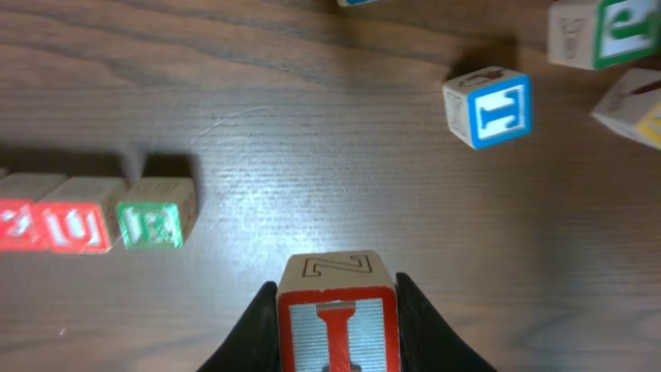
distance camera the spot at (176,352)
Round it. 26 cm
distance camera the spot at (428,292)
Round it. 25 cm
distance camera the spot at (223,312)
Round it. 24 cm
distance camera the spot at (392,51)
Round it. 17 cm
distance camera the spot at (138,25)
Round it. 16 cm
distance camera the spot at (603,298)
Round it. 27 cm
